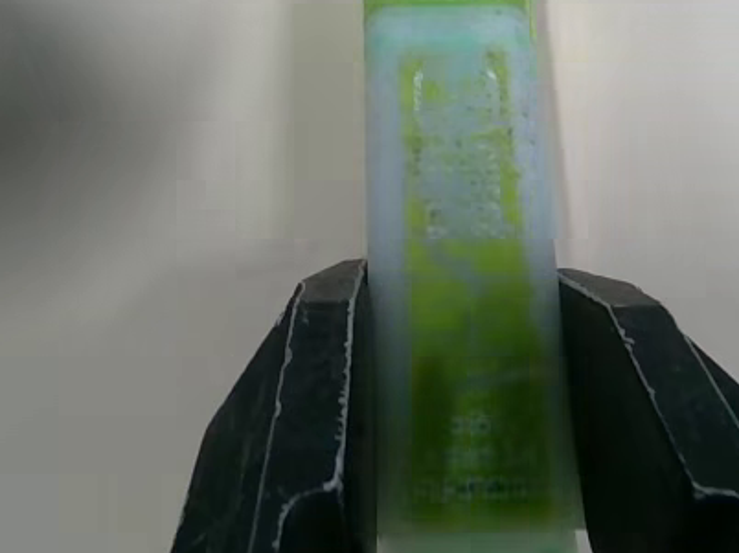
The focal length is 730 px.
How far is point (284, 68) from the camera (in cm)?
14.3
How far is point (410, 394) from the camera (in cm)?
8.1
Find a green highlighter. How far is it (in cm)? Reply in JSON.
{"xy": [478, 485], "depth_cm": 7.8}
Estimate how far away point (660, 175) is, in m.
0.14
